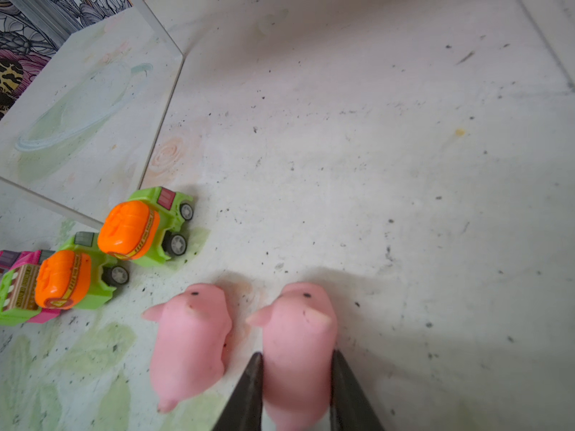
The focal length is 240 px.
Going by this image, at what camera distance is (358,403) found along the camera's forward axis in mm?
63

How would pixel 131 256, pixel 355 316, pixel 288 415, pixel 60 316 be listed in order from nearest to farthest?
pixel 288 415 < pixel 355 316 < pixel 131 256 < pixel 60 316

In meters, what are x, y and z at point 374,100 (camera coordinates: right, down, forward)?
(0.053, -0.065, 0.149)

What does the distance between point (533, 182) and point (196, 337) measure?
0.153m

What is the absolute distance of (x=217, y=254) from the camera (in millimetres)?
145

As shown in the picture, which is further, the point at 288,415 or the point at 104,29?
the point at 104,29

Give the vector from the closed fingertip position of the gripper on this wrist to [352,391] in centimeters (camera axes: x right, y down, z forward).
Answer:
(1.6, -0.7, -2.4)

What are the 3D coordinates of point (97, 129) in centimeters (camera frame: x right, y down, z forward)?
(-21.8, -9.2, 29.4)

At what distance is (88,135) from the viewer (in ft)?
0.976

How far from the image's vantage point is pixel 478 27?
0.465 feet

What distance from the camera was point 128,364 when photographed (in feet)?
0.447

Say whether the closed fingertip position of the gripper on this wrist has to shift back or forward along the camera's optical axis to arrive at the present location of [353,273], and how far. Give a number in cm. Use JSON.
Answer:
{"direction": "forward", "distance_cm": 1.7}

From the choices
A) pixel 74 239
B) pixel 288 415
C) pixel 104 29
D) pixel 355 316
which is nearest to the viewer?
pixel 288 415

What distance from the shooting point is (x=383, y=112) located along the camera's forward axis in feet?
0.466

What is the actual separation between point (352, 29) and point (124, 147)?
0.750 ft

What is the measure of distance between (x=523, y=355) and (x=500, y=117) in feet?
0.321

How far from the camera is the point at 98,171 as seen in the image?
0.249 m

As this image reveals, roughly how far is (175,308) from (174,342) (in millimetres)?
13

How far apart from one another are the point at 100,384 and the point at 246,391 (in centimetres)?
12.4

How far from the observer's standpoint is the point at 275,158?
0.527 feet

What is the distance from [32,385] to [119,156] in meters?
0.179

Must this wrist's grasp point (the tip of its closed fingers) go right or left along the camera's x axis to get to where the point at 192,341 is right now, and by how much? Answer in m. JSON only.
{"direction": "left", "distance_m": 0.042}

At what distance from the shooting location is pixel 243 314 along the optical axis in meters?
0.122

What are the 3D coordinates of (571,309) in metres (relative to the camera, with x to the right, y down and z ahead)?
(0.096, 0.029, 0.076)

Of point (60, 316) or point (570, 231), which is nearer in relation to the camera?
point (570, 231)

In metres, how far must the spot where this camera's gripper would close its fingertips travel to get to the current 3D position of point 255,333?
0.030

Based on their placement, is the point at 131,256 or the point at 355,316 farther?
the point at 131,256
